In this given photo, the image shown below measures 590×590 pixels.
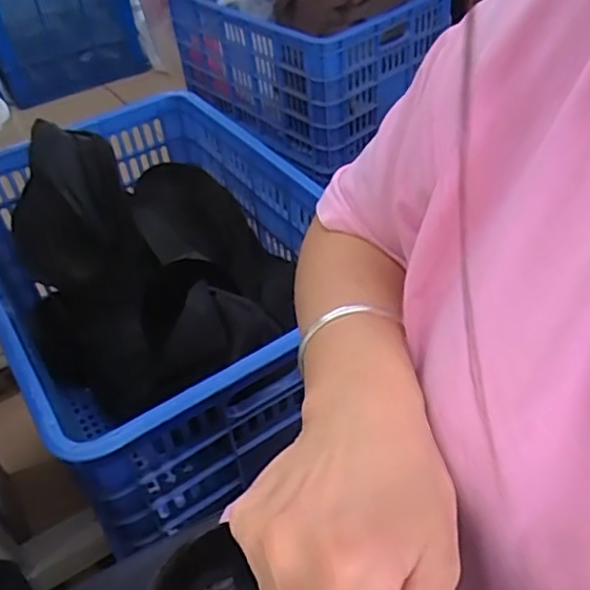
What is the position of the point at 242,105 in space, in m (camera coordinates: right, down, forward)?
(-0.127, -0.457, 1.441)

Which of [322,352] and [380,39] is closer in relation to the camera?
[322,352]

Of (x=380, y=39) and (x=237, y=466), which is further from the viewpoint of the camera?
(x=380, y=39)

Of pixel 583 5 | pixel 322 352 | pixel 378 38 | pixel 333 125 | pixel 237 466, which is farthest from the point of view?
pixel 333 125

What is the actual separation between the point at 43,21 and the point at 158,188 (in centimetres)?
166.5

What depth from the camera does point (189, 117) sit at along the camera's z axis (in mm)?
1003

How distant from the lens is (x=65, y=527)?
0.982 meters

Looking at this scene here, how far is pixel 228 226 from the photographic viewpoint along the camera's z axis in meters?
0.914

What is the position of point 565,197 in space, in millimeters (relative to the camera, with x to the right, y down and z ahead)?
(102, -37, 228)

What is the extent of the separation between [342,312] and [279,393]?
0.360 m

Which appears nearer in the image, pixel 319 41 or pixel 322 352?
pixel 322 352

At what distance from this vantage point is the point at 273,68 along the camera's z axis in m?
1.254

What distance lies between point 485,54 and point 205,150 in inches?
30.56

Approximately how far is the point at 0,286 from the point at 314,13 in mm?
840

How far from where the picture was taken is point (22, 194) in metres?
0.959

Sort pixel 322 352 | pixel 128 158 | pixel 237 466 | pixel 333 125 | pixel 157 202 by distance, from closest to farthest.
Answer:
1. pixel 322 352
2. pixel 237 466
3. pixel 157 202
4. pixel 128 158
5. pixel 333 125

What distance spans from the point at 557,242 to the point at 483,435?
0.258ft

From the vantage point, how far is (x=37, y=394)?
57.6 cm

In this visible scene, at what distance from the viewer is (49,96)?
97.71 inches

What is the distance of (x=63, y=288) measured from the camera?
0.918 m

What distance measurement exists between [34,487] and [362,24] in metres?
1.089

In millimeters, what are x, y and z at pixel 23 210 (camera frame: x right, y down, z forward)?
(-428, -133, 949)

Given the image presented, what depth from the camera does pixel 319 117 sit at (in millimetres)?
1244
